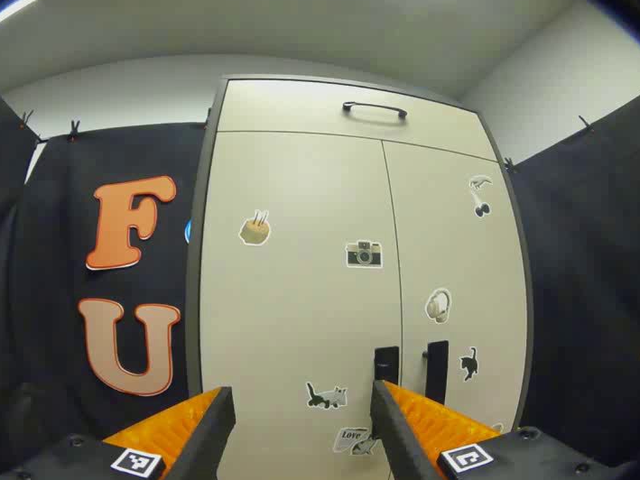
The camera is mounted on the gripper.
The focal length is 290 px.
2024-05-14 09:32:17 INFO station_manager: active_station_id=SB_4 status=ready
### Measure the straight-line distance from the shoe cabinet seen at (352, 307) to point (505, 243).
12.4 in

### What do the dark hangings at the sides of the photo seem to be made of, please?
They seem to be made of fabric, clipped up along the top.

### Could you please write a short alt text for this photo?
A robot gripper faces a tall, pale cabinet decorated with stickers, with dark curtains on both sides.

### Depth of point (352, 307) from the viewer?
13.8 in

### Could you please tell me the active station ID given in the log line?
The active station ID in the log line is SB_4.

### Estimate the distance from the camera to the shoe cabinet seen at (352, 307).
13.8 in

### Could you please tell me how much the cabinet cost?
I'm sorry, but the photo doesn't show what the cabinet cost, so I can't tell.

